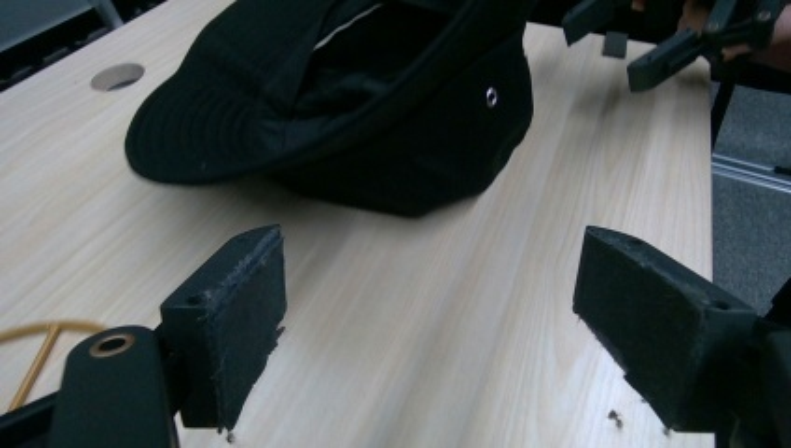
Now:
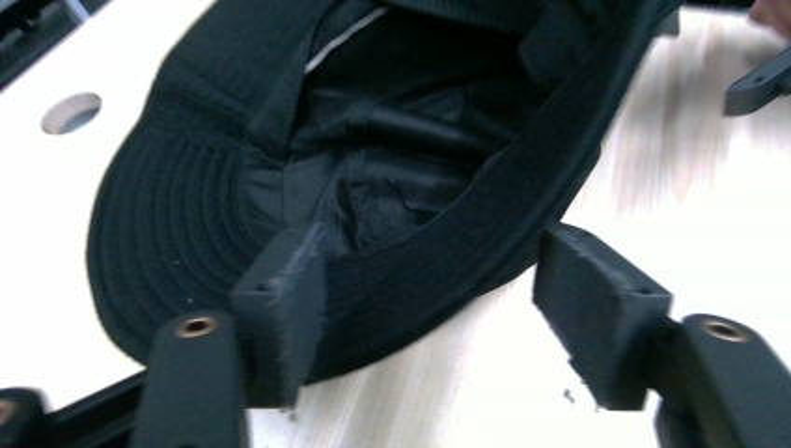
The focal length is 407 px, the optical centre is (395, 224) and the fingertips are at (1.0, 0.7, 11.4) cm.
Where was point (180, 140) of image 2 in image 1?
[206, 92]
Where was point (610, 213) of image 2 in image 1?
[550, 175]
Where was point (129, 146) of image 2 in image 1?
[163, 91]
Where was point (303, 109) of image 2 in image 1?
[309, 78]
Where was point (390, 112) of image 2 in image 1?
[378, 83]
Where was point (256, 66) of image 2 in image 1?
[276, 41]
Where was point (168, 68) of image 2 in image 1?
[205, 35]
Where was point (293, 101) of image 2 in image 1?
[302, 71]
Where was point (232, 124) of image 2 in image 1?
[250, 85]
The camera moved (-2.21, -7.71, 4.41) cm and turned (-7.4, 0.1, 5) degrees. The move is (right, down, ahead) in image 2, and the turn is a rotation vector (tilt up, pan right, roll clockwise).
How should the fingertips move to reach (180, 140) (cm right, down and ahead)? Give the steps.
In image 1: (206, 92)
Lens distortion: small
Corrected for the turn = (206, 92) rotated by (7.4, -0.1, -5) degrees = (182, 49)
Parallax in y = 49 − 140 = -91 px
Pixels from centre = 49 − 224 = -175 px
Depth = (focal length × move down − pixels from centre × move ahead) / parallax = (407 × (-7.71) − (-175) × 4.41) / (-91) = (-3137.97 − (-771.75)) / (-91) = -2366.22 / (-91) = 26.0 cm
Right of the camera ≈ -13.9 cm
Down from the camera ≈ -5.4 cm
Offset = (right, down, depth) − fingertips = (-13.9, -5.4, 26.0) − (1.0, 0.7, 11.4) = (-14.9, -6.1, 14.6) cm
Between the fingers? no
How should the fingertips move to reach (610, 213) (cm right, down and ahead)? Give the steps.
In image 1: (550, 175)
Lens distortion: small
Corrected for the turn = (550, 175) rotated by (7.4, -0.1, -5) degrees = (546, 107)
Parallax in y = 107 − 213 = -106 px
Pixels from centre = 107 − 224 = -117 px
Depth = (focal length × move down − pixels from centre × move ahead) / parallax = (407 × (-7.71) − (-117) × 4.41) / (-106) = (-3137.97 − (-515.97)) / (-106) = -2622 / (-106) = 24.7 cm
Right of the camera ≈ 13.2 cm
Down from the camera ≈ -0.7 cm
Offset = (right, down, depth) − fingertips = (13.2, -0.7, 24.7) − (1.0, 0.7, 11.4) = (12.2, -1.4, 13.3) cm
Between the fingers? no
